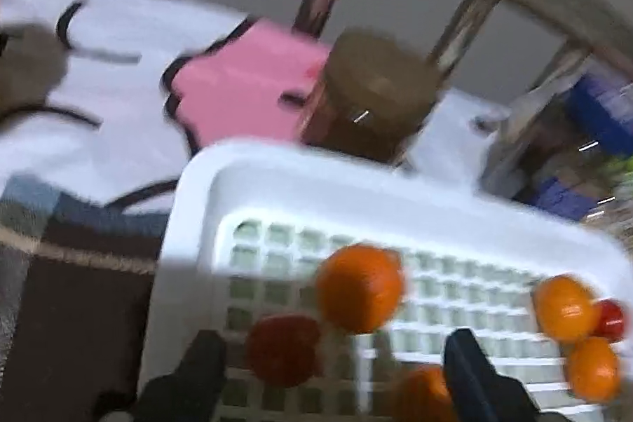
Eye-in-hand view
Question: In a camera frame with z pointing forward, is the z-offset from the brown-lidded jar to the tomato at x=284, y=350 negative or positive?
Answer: Negative.

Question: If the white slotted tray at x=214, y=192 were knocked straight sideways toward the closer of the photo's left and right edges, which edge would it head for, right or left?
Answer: Left.

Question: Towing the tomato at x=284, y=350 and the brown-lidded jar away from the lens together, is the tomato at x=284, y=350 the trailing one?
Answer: Yes.

